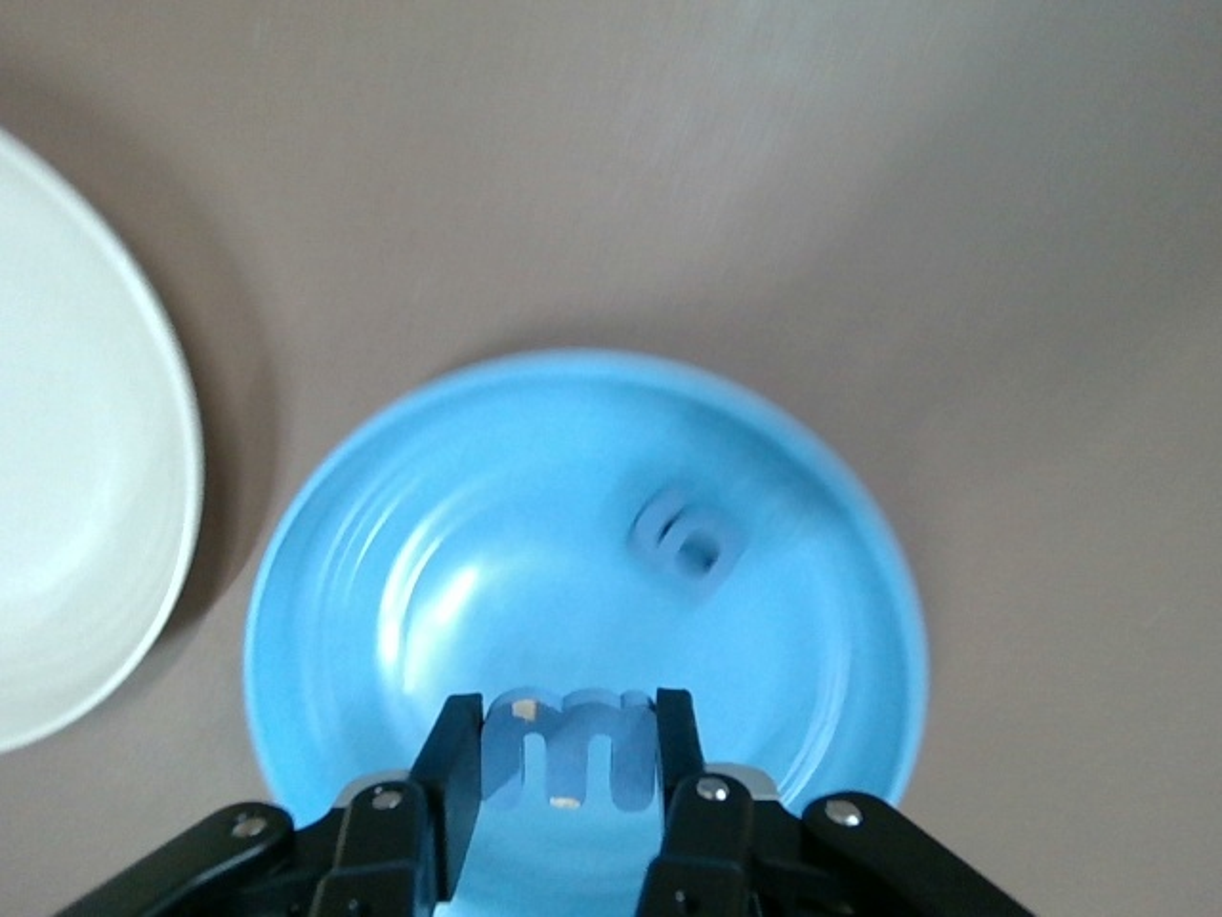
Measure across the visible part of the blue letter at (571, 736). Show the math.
Physical size ≈ 2.4 cm
Edge pixels: (568, 808), (574, 691)
Size in pixels = sqrt((574 - 568)^2 + (808 - 691)^2) = 117 px
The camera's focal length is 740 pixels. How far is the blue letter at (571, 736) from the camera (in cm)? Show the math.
Distance from the camera = focal length * physical size / size in pixels = 740 * 2.4 / 117 = 15.2 cm
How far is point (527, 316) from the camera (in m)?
0.220
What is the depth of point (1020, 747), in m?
0.241
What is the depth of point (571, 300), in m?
0.219
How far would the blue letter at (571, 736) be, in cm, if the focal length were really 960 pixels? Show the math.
Distance from the camera = focal length * physical size / size in pixels = 960 * 2.4 / 117 = 19.7 cm
